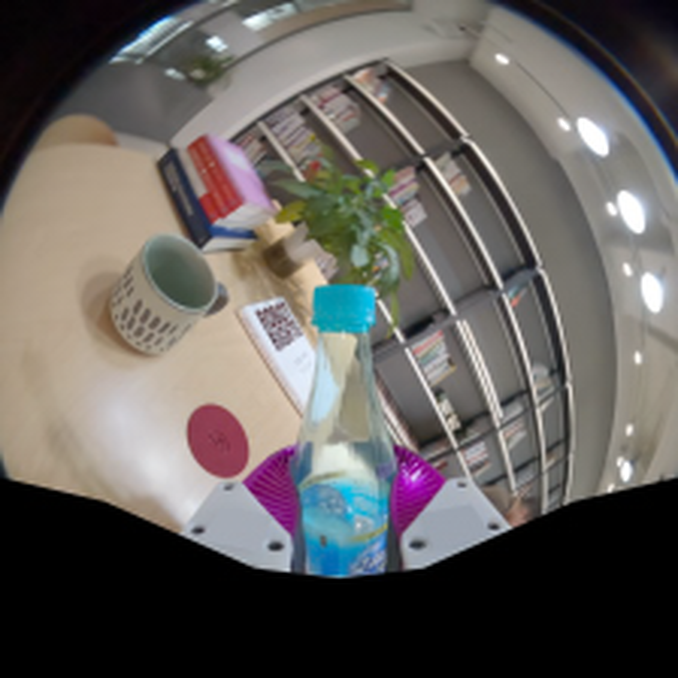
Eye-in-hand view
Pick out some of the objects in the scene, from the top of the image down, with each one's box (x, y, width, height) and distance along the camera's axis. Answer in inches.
metal bookshelf: [275, 61, 300, 451]; 72.8 in
book: [188, 136, 87, 94]; 13.9 in
green potted plant: [263, 145, 152, 179]; 18.8 in
book: [157, 148, 100, 103]; 14.5 in
book: [400, 197, 27, 30]; 67.2 in
ceramic mug: [109, 233, 118, 121]; 10.1 in
book: [239, 297, 76, 118]; 18.4 in
red round coaster: [188, 406, 60, 72]; 10.2 in

